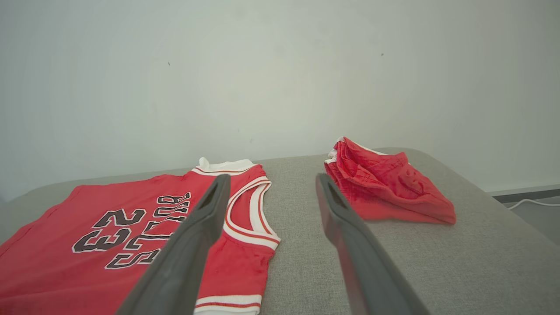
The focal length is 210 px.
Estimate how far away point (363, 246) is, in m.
0.066
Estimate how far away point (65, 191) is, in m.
0.463
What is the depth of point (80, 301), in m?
0.213
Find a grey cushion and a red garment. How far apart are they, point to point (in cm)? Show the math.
Grey cushion: pixel (479, 265), depth ~ 22.4 cm
Red garment: pixel (387, 190), depth ~ 27.0 cm
Gap in the image plane ~ 11.2 cm
Depth gap = 27.0 - 22.4 = 4.6 cm
Total distance = sqrt(gap in the image plane**2 + depth gap**2) = sqrt(11.2**2 + 4.6**2) = 12.1 cm
